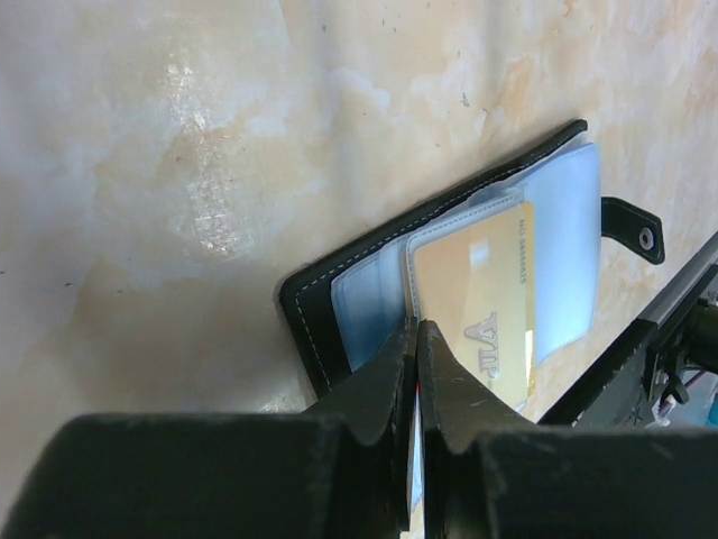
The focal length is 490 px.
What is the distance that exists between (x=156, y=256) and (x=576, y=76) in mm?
176

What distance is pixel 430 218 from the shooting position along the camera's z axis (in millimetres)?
146

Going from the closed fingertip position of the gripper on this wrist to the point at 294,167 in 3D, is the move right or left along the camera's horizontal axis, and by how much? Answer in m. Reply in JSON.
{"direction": "left", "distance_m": 0.032}

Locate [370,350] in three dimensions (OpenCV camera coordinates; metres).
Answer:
(0.004, 0.023, 0.141)

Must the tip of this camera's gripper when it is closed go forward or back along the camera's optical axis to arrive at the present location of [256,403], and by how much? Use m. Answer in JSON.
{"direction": "back", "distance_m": 0.021}

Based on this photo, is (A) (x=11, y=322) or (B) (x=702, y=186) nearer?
(A) (x=11, y=322)

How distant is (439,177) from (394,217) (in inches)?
0.86

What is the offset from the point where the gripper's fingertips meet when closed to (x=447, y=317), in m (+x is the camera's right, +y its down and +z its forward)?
(0.012, -0.004, 0.005)

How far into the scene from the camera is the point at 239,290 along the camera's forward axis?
0.381 feet

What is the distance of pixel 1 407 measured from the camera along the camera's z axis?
92 mm

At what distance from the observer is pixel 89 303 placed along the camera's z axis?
0.315 feet

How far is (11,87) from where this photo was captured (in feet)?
0.27

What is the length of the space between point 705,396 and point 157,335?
0.69 meters

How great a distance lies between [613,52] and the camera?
20.8 cm

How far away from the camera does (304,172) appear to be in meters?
0.12

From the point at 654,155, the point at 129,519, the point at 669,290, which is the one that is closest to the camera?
the point at 129,519

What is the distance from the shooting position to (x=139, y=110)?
0.09 meters

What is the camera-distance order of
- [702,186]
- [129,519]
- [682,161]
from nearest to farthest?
[129,519] → [682,161] → [702,186]

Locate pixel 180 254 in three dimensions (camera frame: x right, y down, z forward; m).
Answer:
(-0.037, -0.003, 0.105)

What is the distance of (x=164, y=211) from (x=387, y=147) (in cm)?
6.2

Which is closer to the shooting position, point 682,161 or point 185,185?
point 185,185

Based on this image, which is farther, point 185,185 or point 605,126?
point 605,126

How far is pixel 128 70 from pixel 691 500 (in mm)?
100

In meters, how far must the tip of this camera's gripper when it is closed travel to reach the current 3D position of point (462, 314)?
0.02

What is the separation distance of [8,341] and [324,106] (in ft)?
0.26

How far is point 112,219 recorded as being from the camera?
95mm

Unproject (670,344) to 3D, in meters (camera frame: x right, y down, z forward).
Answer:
(0.275, 0.066, 0.398)
